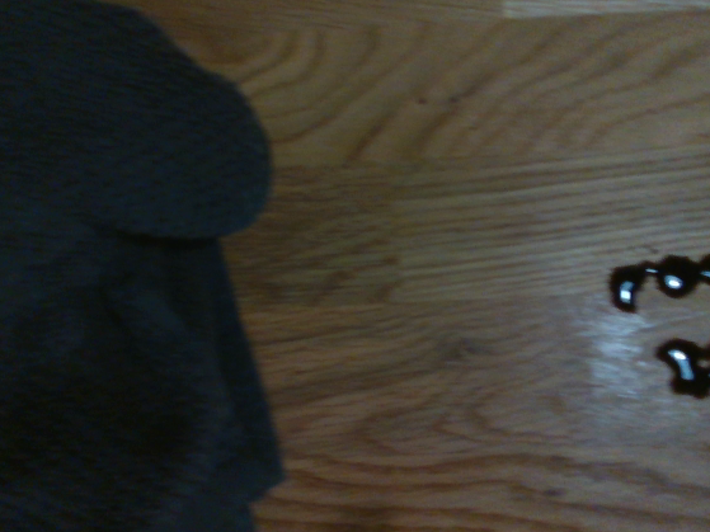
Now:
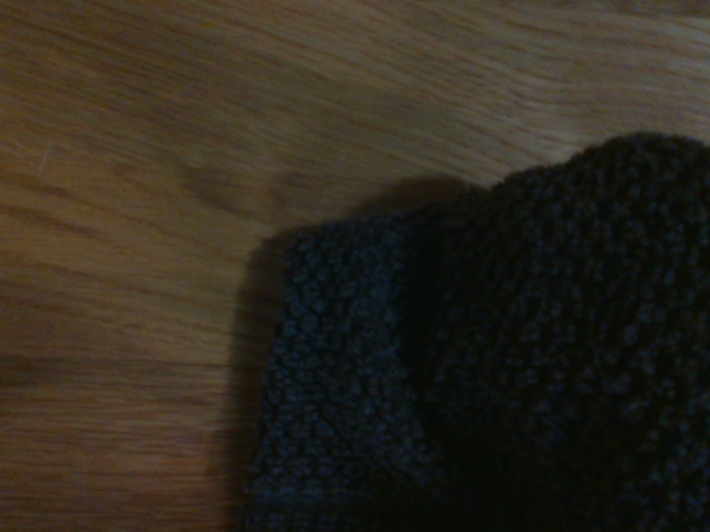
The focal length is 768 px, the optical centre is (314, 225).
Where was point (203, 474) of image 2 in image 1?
out of view
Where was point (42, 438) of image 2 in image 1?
out of view
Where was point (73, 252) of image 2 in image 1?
out of view
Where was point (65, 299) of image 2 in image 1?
out of view
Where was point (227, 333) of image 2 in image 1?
out of view
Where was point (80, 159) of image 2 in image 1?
out of view
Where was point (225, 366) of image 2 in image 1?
out of view
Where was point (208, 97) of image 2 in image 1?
out of view
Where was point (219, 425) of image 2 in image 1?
out of view
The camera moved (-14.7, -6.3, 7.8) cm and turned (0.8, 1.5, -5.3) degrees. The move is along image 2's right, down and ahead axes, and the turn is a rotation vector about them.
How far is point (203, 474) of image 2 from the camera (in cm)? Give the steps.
In image 1: out of view, so can't triangulate
Estimated depth ~ 17.7 cm
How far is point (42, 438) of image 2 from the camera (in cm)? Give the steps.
In image 1: out of view, so can't triangulate
Estimated depth ~ 17.6 cm
